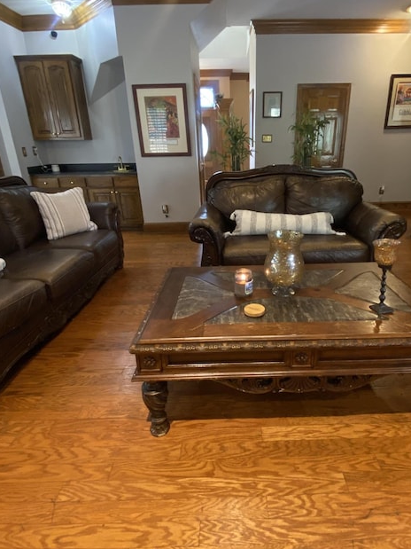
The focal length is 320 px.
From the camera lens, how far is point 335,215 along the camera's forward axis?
2.73 metres

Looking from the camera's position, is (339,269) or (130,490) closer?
(130,490)

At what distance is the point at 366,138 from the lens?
470 centimetres

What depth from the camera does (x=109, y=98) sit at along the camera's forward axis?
4557mm

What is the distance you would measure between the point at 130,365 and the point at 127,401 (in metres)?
0.26

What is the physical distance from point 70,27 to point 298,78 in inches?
124

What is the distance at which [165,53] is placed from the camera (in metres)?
3.68

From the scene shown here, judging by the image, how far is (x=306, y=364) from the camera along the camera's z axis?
1.29 m

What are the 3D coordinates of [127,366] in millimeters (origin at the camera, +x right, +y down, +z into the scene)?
(-442, 532, 1933)

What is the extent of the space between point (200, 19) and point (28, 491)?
14.7 ft

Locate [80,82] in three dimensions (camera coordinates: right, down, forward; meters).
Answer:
(-1.64, -2.55, 4.34)

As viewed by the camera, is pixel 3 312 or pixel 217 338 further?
pixel 3 312

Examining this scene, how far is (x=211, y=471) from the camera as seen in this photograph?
1.30m

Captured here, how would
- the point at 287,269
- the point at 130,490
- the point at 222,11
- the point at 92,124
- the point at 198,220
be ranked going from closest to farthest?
the point at 130,490
the point at 287,269
the point at 198,220
the point at 222,11
the point at 92,124

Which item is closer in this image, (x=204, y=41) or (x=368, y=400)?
(x=368, y=400)

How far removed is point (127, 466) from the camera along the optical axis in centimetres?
137

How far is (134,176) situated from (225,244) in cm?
237

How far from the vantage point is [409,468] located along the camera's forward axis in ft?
3.99

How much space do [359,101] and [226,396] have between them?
4.86 metres

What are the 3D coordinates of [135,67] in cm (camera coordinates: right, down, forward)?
(-81, -243, 376)

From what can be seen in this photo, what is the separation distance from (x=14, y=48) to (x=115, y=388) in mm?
4680

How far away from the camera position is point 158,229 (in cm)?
447

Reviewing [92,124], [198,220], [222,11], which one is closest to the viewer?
[198,220]
